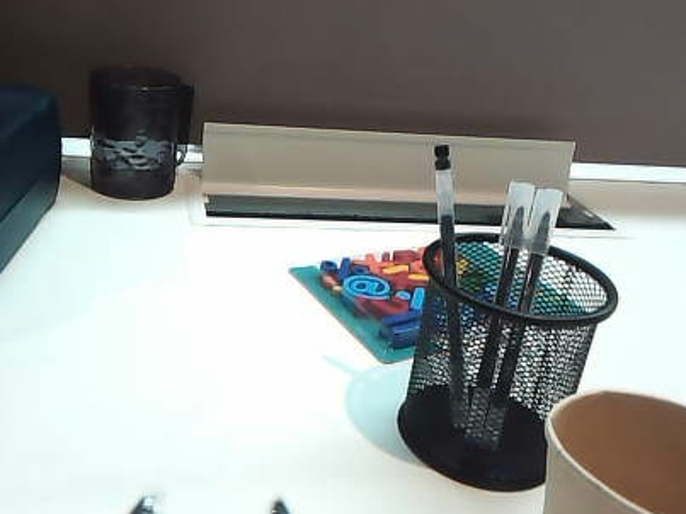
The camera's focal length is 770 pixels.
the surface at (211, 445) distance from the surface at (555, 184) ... 521 mm
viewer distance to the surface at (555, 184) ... 791 mm
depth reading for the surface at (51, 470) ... 351 mm
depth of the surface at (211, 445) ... 381 mm
